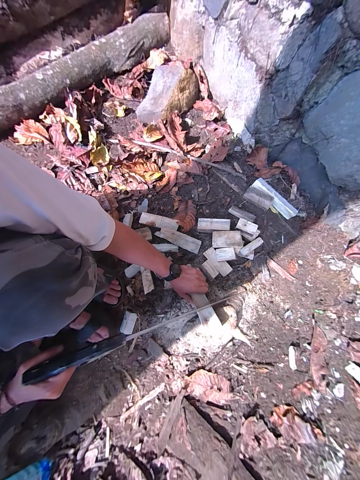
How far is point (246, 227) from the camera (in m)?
0.556
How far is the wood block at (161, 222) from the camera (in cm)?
60.8
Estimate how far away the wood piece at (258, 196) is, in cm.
60.0
